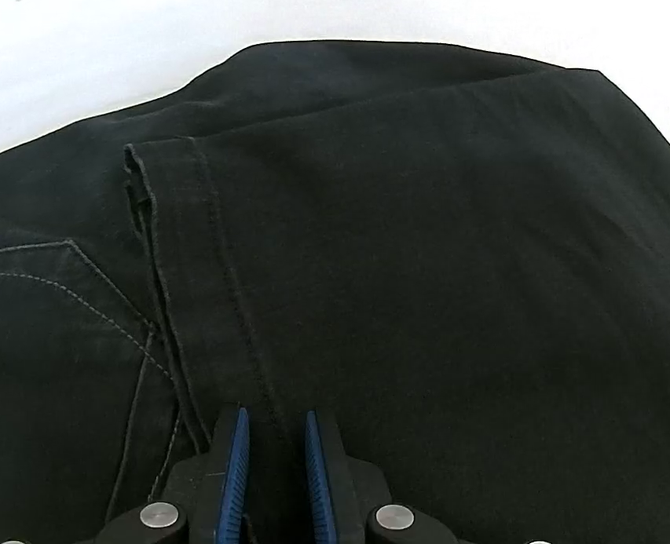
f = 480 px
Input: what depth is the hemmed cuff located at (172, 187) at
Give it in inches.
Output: 6.3
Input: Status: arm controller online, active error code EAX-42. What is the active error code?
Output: The active error code is EAX-42.
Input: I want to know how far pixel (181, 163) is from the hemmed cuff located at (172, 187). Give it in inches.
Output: 0.5
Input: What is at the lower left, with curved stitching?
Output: A pants pocket
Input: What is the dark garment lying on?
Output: A white surface
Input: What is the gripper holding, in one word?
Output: Nothing
